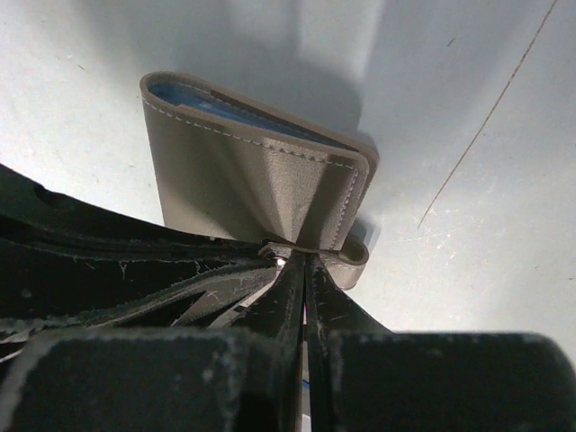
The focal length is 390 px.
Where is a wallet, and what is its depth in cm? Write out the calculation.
Location: (265, 177)
Edge pixels: (149, 140), (355, 213)
Span in pixels = sqrt((355 - 149)^2 + (213 - 140)^2) = 219 px
Physical span: about 7.4 cm
Distance = focal length * physical span / span in pixels = 390 * 7.4 / 219 = 13.2 cm
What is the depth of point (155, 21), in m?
0.115
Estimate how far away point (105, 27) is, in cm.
12.3
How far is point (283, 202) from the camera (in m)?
0.130
